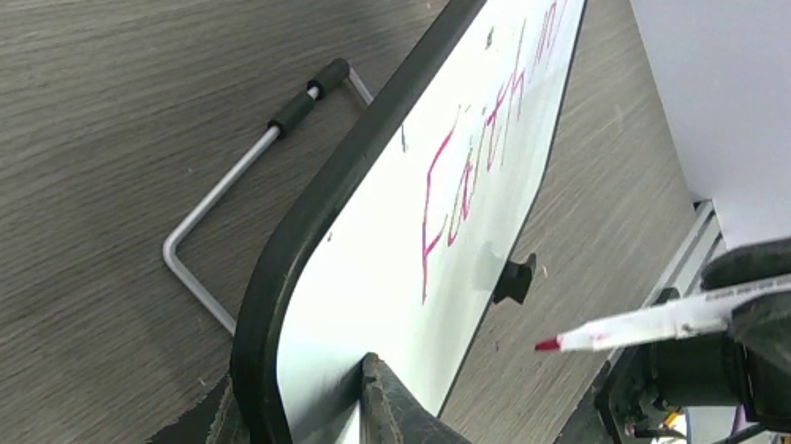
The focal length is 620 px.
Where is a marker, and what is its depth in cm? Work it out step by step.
Pixel: (698, 315)
Opposite edges: (678, 299), (688, 337)
Apparent size = sqrt((688 - 678)^2 + (337 - 299)^2) = 39 px
Actual size ≈ 1.0 cm
Depth = focal length * actual size / apparent size = 620 * 1.0 / 39 = 15.9 cm
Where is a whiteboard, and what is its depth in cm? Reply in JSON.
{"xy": [382, 264], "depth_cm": 13.4}
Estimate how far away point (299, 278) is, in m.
0.096
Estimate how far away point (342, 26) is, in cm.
32.5
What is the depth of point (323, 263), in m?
0.103
